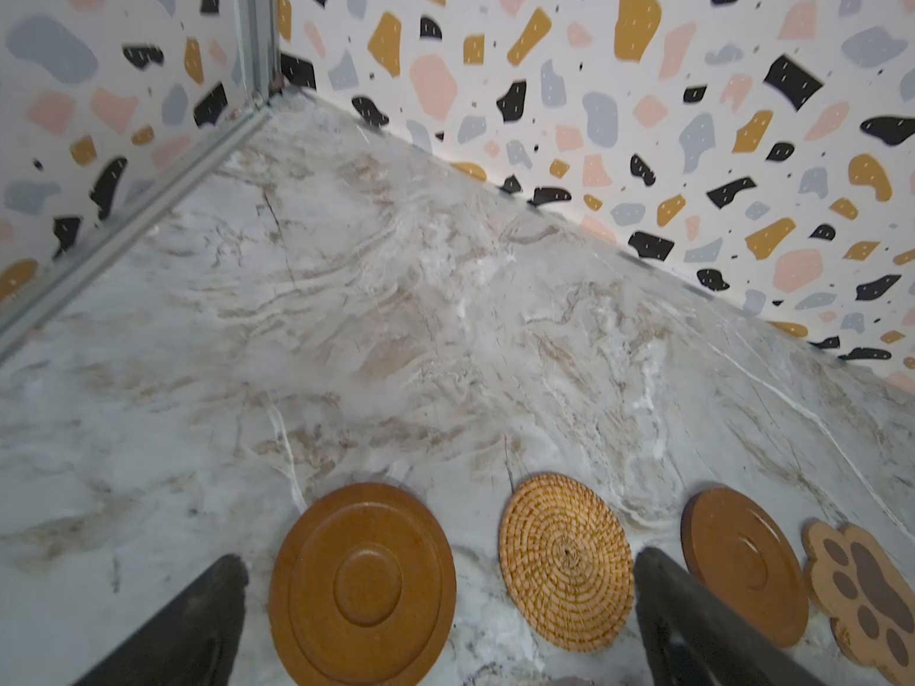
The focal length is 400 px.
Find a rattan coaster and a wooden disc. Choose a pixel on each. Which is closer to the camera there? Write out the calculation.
Rattan coaster: pixel (563, 545), depth ≈ 28.4 cm
Wooden disc: pixel (364, 574), depth ≈ 24.1 cm
Comparison: 24.1 < 28.4
Closer to the camera: wooden disc
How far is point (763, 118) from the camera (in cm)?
39.6
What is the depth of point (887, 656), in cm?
31.8
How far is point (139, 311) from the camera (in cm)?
28.1
